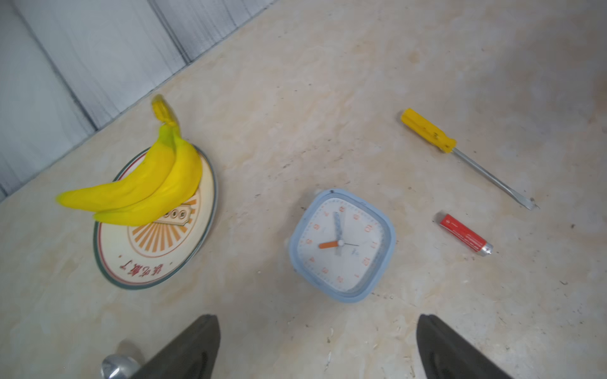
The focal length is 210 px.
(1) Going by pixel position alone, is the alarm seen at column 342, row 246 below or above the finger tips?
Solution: Above.
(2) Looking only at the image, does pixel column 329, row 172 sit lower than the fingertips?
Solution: No.
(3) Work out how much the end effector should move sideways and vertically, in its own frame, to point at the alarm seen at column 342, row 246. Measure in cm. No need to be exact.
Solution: Right 3 centimeters, down 4 centimeters.
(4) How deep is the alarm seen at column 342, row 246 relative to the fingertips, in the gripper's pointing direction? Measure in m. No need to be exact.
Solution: 0.10 meters.
